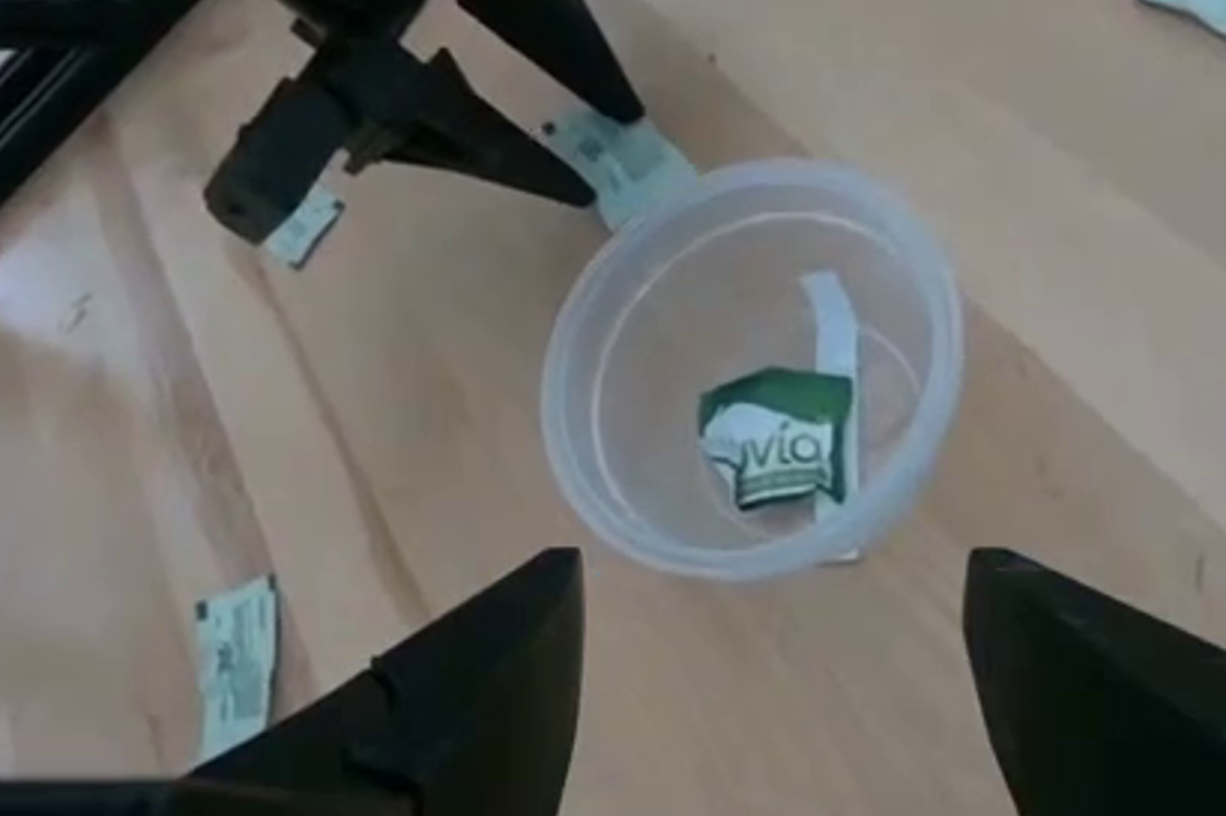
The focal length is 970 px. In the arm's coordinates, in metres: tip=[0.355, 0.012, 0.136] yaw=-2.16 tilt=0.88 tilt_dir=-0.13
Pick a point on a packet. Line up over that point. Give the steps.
Packet: pixel (769, 440)
Spot straight below the gripper: (1012, 714)
Gap right in the image ≈ -0.055 m
Gap up in the image ≈ 0.075 m
Image right, in the arm's axes = (cos(yaw), sin(yaw)) = (cos(-2.16), sin(-2.16)) = (-0.556, -0.831)
Image up, in the arm's axes = (-sin(yaw), cos(yaw)) = (0.831, -0.556)
Move = gap right × image right + gap up × image up = -0.055 × (-0.556, -0.831) + 0.075 × (0.831, -0.556) = (0.093, 0.004) m
Goal = tip + move = (0.355, 0.012) + (0.093, 0.004) = (0.448, 0.016) m
Distance to move = √(0.093² + 0.004²) = 0.093 m
Lined up to begin with (within 0.02 m)? 0.093 ≥ 0.02, so no
